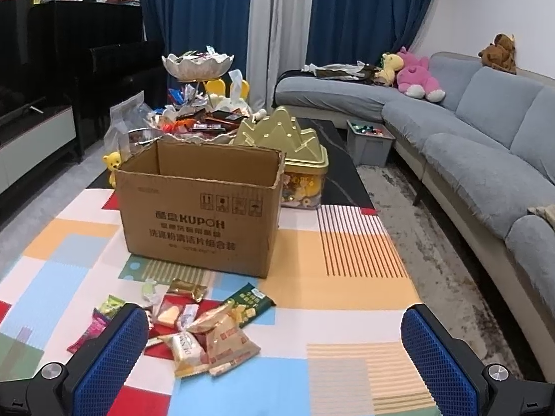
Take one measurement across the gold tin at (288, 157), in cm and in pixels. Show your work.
Physical size: about 19.4 cm
Edge pixels: (257, 120), (320, 194)
Apparent size = sqrt((320 - 257)^2 + (194 - 120)^2) = 97 px
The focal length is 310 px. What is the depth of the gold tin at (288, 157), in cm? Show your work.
Depth = focal length * physical size / apparent size = 310 * 19.4 / 97 = 62.0 cm
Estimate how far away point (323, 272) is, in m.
0.480
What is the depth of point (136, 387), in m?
0.285
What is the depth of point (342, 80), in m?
2.128
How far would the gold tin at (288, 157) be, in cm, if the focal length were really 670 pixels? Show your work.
Depth = focal length * physical size / apparent size = 670 * 19.4 / 97 = 134.0 cm
